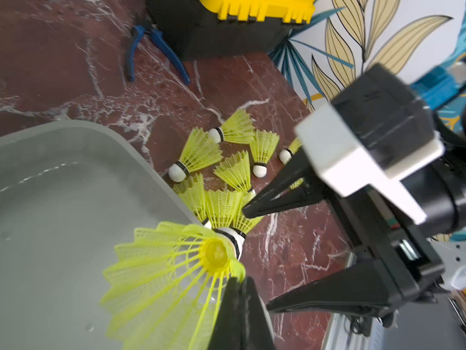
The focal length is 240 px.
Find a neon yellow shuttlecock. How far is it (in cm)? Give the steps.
Pixel: (236, 131)
Opposite edges: (223, 140), (251, 120)
Size in the image = √((251 - 223)² + (140 - 120)²) = 34 px
Actual size ≈ 6.2 cm
Depth = focal length · actual size / size in the image = 240 · 6.2 / 34 = 43.8 cm
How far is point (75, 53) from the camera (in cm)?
35.5
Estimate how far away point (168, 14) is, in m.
0.430
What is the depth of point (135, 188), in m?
0.303
